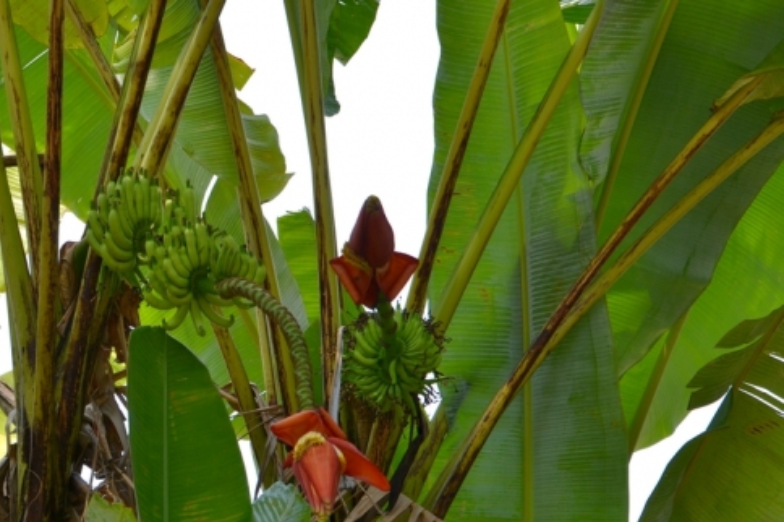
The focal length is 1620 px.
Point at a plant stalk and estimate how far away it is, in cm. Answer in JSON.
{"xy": [253, 218], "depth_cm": 377.8}
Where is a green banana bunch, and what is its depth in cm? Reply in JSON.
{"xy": [193, 271], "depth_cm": 315.4}
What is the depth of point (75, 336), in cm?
336.8
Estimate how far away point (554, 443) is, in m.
3.869
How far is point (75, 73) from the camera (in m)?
4.548
